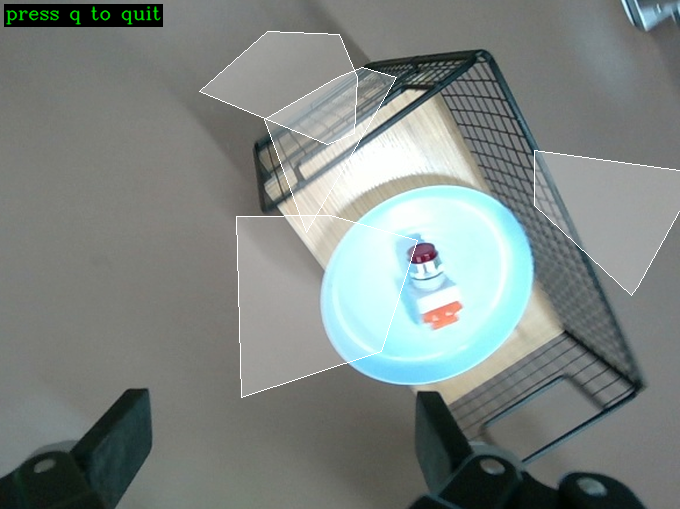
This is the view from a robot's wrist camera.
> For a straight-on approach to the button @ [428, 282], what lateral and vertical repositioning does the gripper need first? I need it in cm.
Relative to where the gripper currently aims, the button @ [428, 282] lies 10.5 centimetres right and 1.4 centimetres up.
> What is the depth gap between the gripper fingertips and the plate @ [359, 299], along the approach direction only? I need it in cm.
The approach-axis offset between the TCP and the plate @ [359, 299] is 23.1 centimetres.
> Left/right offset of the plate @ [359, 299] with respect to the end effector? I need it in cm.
Measured left/right from the fingertips, the plate @ [359, 299] sits 5.2 centimetres right.
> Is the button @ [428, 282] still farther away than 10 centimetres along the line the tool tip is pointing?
Yes.
